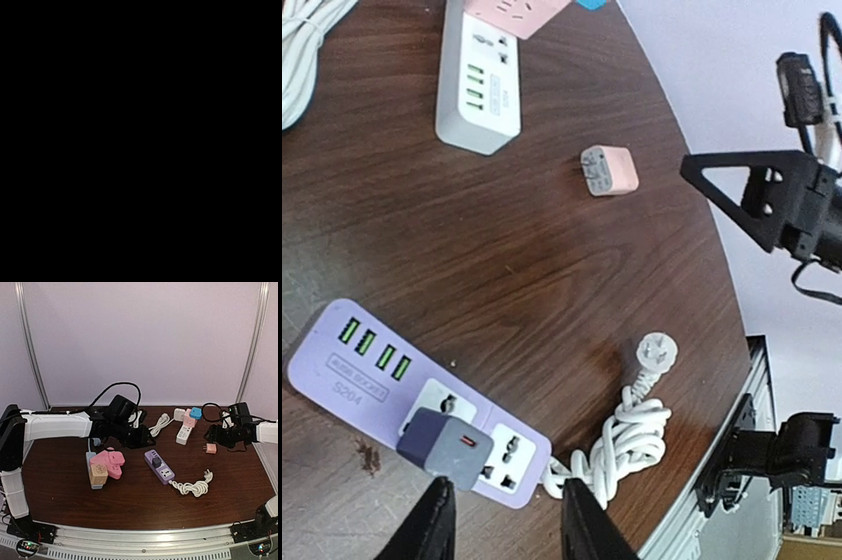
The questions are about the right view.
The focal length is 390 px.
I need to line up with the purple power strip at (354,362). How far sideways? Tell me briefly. Probably 7.0 centimetres left.
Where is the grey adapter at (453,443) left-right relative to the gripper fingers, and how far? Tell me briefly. Looks like 2.3 centimetres left.
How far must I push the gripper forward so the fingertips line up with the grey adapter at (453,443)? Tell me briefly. Approx. 5.3 centimetres.
